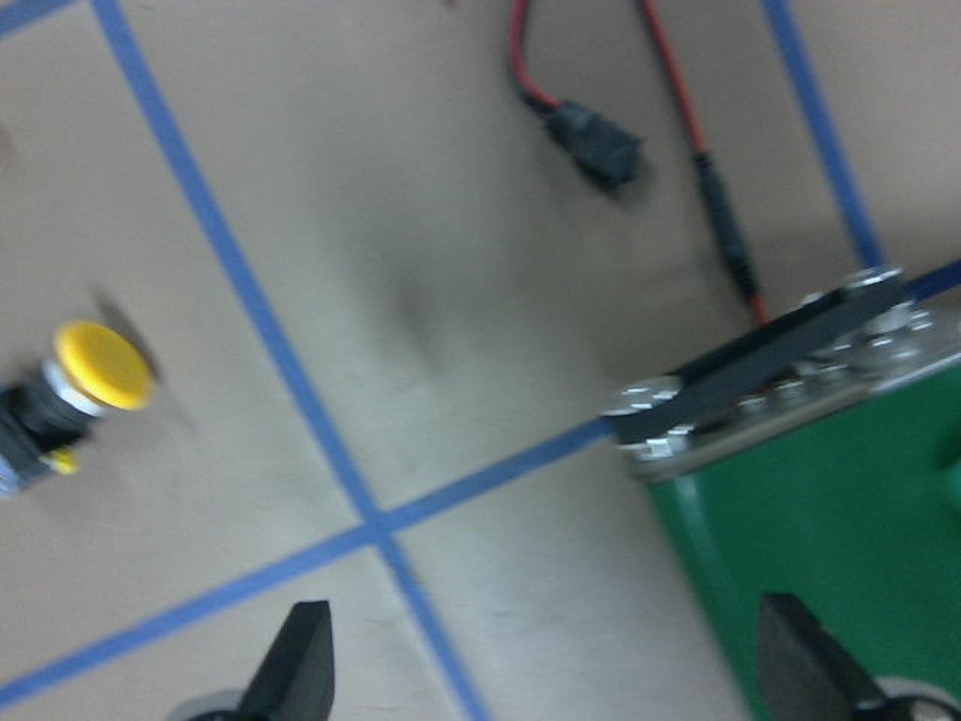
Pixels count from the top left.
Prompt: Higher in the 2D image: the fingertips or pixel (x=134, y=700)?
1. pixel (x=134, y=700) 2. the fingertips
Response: 2

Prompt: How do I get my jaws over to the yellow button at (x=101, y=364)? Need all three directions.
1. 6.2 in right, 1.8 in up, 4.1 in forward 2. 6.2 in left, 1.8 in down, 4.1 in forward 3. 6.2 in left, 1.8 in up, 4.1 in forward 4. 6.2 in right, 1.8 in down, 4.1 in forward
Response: 3

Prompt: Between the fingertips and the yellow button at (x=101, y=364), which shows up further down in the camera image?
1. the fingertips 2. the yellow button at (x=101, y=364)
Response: 1

